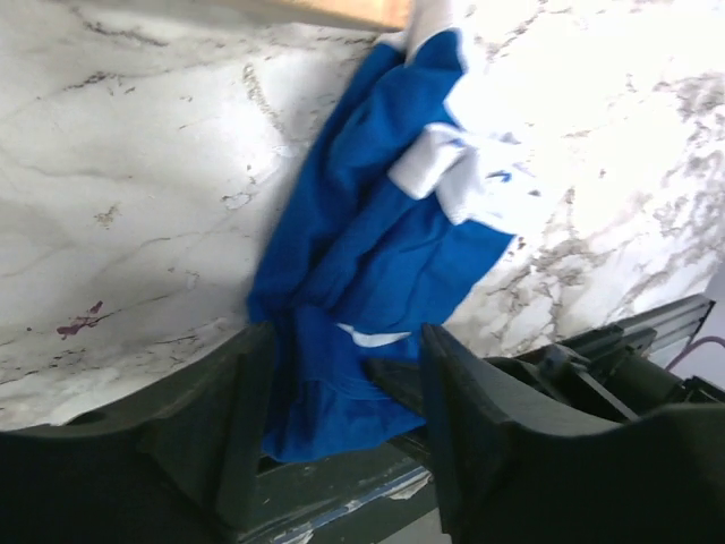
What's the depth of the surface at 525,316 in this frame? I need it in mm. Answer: 309
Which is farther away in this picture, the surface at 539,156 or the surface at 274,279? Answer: surface at 539,156
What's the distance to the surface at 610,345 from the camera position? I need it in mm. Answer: 439
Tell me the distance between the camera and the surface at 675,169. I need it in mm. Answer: 354
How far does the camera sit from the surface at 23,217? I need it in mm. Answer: 110
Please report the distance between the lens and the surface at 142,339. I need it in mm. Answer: 145
